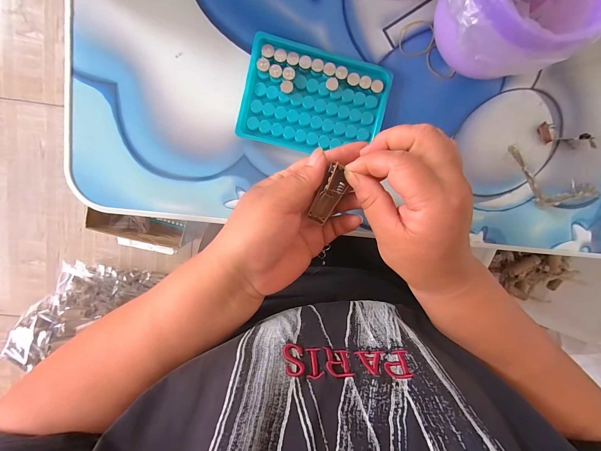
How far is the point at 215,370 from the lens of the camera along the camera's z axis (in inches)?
6.89

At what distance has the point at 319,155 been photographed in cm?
20.1

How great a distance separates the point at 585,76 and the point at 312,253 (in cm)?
33.2

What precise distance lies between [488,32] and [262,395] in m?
0.283

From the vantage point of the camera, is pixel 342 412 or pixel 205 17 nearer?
pixel 342 412

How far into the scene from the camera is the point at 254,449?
0.136 metres

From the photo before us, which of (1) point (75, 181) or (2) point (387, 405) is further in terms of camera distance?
(1) point (75, 181)

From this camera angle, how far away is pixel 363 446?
0.475ft

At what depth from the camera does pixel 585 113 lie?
278mm

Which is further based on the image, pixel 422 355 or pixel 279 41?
pixel 279 41

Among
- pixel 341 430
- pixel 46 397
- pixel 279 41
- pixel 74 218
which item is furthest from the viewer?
pixel 74 218

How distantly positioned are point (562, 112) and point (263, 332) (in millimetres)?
362

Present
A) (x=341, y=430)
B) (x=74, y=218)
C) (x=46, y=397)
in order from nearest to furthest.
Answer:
(x=341, y=430) < (x=46, y=397) < (x=74, y=218)

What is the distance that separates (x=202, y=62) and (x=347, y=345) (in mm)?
276

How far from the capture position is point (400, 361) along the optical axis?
18.5 centimetres

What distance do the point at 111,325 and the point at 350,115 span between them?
266mm

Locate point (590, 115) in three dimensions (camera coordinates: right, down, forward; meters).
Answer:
(0.296, -0.112, 0.278)

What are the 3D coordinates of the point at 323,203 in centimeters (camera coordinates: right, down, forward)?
(1.9, -1.7, 22.1)

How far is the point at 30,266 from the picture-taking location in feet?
2.517

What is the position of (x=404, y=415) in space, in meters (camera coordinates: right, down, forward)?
(0.059, 0.108, 0.156)

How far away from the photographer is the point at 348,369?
178 millimetres

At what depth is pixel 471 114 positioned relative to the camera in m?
0.273

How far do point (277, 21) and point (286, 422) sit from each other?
315 mm
